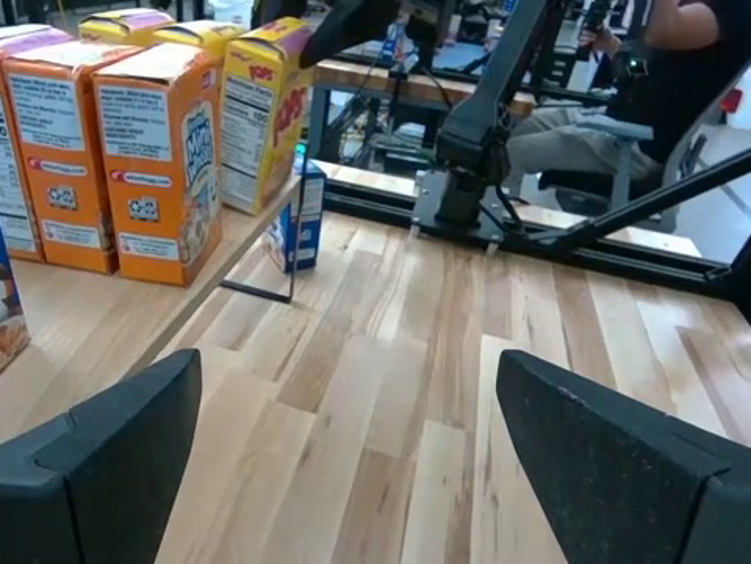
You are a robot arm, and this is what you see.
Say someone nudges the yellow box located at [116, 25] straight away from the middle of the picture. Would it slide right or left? left
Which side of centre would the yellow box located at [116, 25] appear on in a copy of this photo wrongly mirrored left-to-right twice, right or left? left
